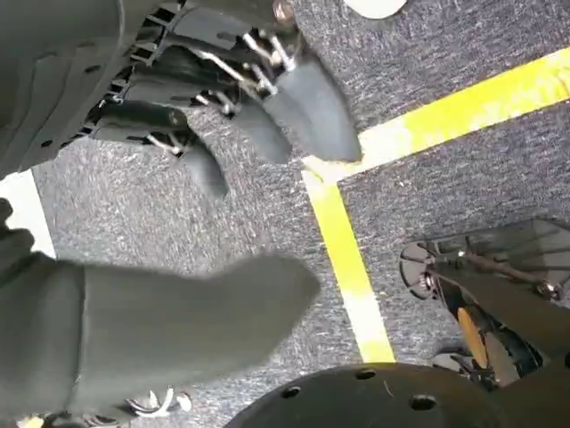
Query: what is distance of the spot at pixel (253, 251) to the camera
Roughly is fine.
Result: 88 cm.
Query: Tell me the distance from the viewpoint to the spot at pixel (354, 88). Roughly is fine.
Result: 70 cm.
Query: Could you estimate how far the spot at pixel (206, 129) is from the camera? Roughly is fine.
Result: 87 cm.
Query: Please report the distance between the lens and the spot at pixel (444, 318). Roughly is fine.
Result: 72 cm.
